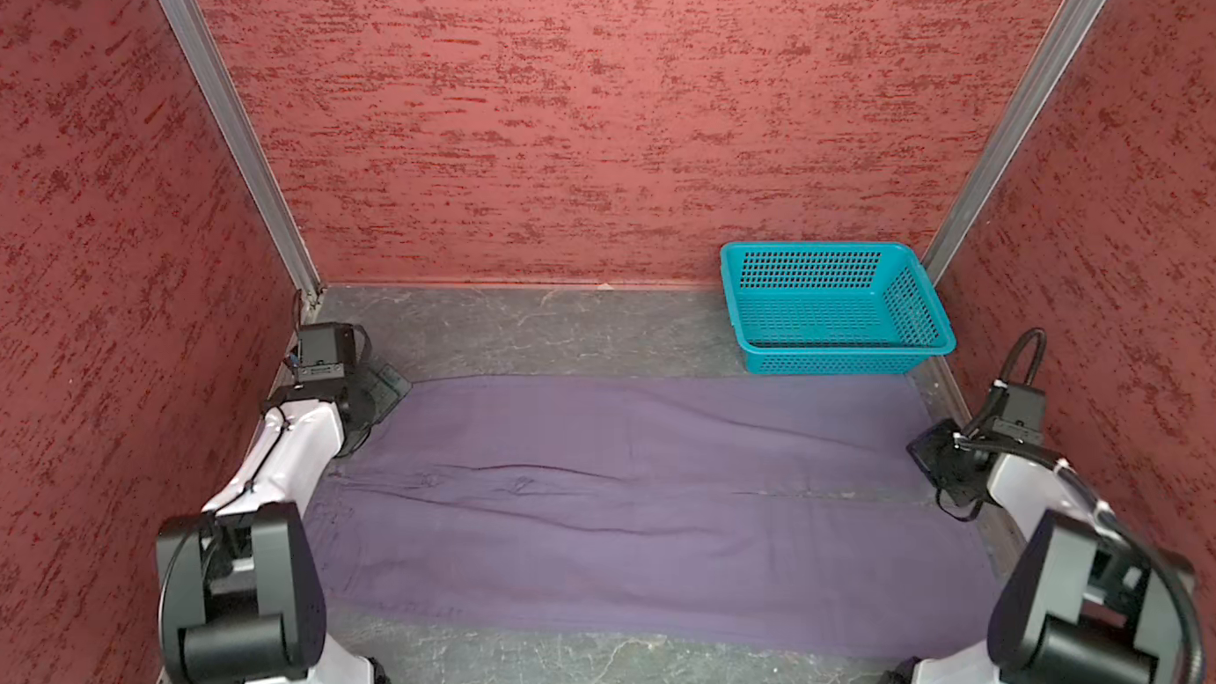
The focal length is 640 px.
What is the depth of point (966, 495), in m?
0.830
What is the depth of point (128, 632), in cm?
78.5
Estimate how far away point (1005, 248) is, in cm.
103.7
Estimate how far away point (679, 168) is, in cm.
105.9
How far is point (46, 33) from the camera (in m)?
0.660
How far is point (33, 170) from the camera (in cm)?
64.4
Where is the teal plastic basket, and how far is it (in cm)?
(802, 307), 121.3 cm
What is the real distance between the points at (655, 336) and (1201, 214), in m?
0.738
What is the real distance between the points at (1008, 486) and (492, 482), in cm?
65.0
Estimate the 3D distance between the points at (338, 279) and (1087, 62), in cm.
126.7
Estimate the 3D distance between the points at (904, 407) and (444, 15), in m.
0.941
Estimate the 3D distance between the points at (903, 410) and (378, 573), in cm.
86.8
